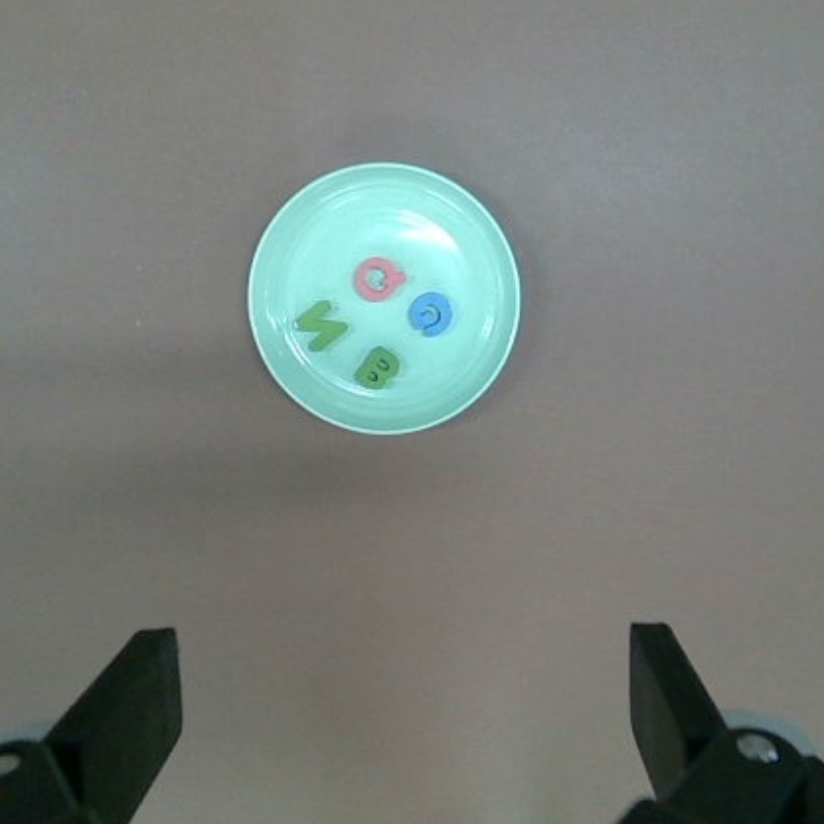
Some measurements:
Tell me the width of the green plate at pixel x=382, y=279 in the real world.
(a) 699 mm (b) 197 mm (c) 105 mm (d) 371 mm
=> b
